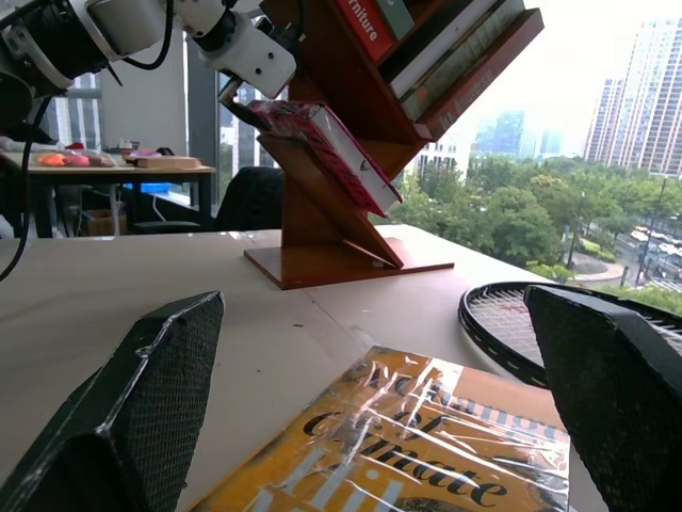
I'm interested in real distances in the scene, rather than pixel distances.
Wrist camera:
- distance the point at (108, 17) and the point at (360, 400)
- 0.347 meters
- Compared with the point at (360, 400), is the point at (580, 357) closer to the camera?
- yes
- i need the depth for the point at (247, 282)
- 0.532 meters
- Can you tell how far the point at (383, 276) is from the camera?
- 0.573 meters
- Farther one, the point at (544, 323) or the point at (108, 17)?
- the point at (108, 17)
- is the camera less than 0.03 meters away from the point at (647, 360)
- no
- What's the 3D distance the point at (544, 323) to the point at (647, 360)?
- 0.030 meters
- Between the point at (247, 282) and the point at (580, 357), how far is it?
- 0.480 meters
